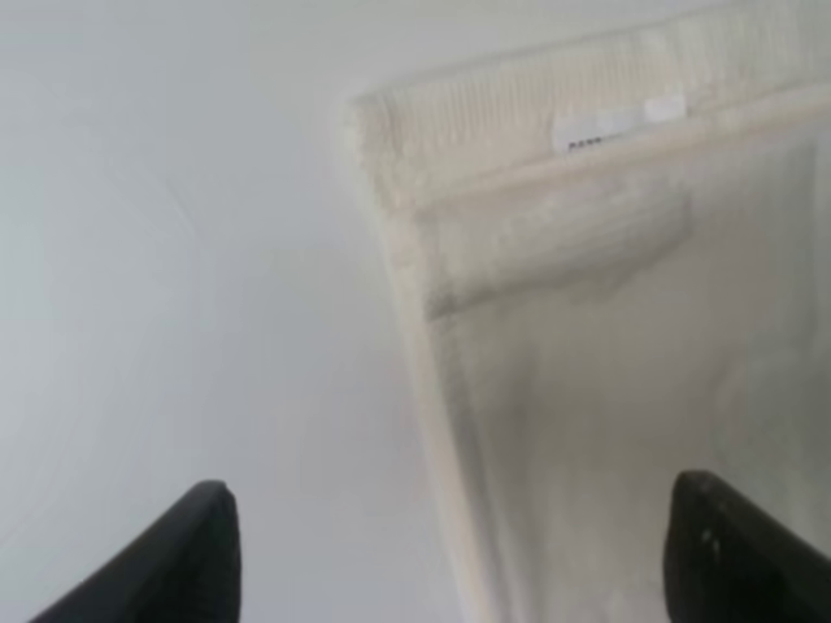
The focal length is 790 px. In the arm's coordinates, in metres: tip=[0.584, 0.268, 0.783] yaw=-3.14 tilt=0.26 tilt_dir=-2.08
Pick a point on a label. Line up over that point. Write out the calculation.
Label: at (617, 120)
Where the gripper would land: (407, 414)
Offset right in the image ≈ 0.046 m
Offset up in the image ≈ 0.063 m
Image right, in the arm's axes = (cos(yaw), sin(yaw)) = (cos(-3.14), sin(-3.14)) = (-1.000, -0.002)
Image up, in the arm's axes = (-sin(yaw), cos(yaw)) = (0.002, -1.000)
Move = offset right × image right + offset up × image up = 0.046 × (-1.000, -0.002) + 0.063 × (0.002, -1.000) = (-0.046, -0.063) m
Goal = tip + move = (0.584, 0.268) + (-0.046, -0.063) = (0.538, 0.205) m
Distance to move = √((-0.046)² + (-0.063)²) = 0.078 m
Lined up before moving (within 0.02 m)? 0.078 ≥ 0.02, so no
